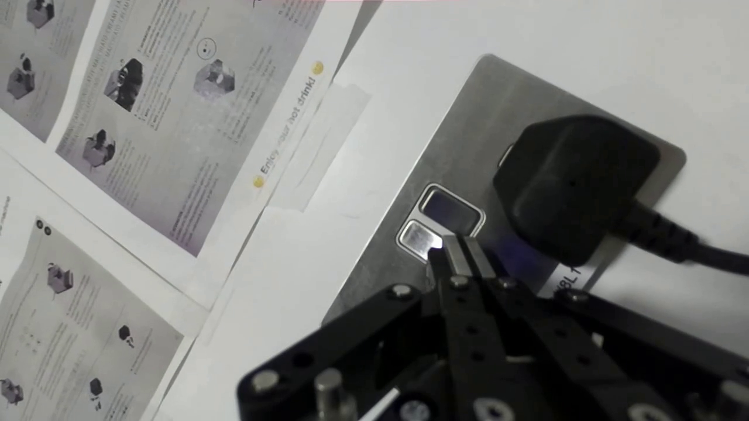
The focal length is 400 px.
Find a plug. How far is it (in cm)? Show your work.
Position in the image: (578, 164)
Opposite edges: (531, 245), (605, 118)
Size in the image = √((605 − 531)² + (245 − 118)²) = 147 px
Real size ≈ 4.9 cm
Distance from the camera = focal length × real size / size in the image = 400 × 4.9 / 147 = 13.3 cm
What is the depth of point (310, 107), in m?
0.193
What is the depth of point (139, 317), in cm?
23.1
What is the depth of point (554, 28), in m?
0.161
